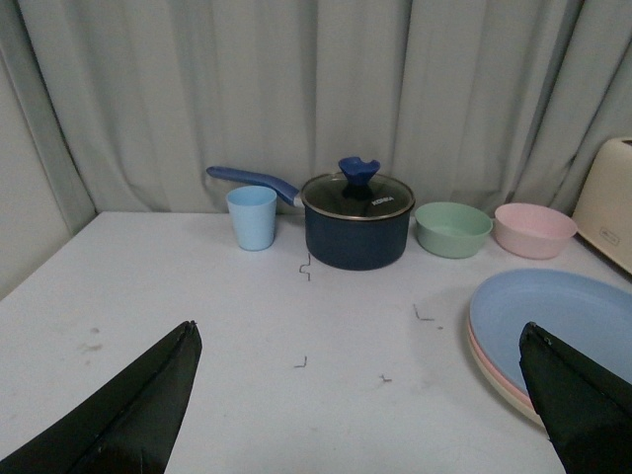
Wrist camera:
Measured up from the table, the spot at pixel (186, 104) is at 8 inches.
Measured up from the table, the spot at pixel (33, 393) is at 0 inches.
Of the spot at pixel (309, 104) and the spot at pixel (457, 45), the spot at pixel (309, 104) is lower.
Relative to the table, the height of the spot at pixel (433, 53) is 11 inches.
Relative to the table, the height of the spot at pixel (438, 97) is 9 inches.
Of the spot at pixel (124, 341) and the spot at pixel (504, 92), the spot at pixel (504, 92) is higher.
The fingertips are 10 inches off the table.
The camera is 13 inches above the table.
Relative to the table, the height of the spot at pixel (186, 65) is 10 inches.
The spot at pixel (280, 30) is 12 inches above the table.
